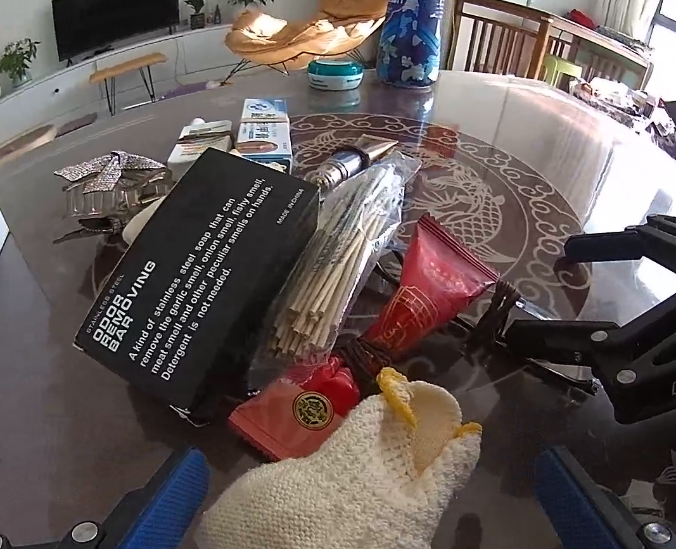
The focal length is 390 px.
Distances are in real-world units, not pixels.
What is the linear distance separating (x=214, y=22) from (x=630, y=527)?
10.393 ft

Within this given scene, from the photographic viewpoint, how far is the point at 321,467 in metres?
0.093

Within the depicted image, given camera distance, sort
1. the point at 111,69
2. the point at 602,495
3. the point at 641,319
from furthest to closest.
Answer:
the point at 111,69 → the point at 641,319 → the point at 602,495

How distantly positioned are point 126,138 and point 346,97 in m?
0.266

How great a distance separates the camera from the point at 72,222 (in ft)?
0.867

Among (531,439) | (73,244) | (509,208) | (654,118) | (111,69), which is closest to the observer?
(531,439)

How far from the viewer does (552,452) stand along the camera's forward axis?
0.091m

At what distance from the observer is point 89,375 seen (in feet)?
0.537

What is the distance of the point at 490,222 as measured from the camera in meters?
0.265

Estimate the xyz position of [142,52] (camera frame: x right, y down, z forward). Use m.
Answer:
(-1.307, -1.542, 2.106)

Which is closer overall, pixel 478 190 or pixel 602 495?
pixel 602 495

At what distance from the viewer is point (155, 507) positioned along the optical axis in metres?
0.073

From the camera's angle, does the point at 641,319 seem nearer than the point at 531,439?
Yes

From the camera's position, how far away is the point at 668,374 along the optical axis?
9.2cm

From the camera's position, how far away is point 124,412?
150mm

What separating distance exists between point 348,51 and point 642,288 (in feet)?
6.348

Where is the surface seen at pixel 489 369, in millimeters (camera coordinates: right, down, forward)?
(72, 44, 173)

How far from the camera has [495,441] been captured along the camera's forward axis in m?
0.145

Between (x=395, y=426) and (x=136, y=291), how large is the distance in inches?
4.15

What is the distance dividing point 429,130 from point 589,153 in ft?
0.741

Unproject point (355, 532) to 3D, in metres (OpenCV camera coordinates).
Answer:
(0.003, 0.062, 0.081)

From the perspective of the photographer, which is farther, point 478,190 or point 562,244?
point 478,190

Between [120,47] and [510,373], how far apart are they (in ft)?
9.896
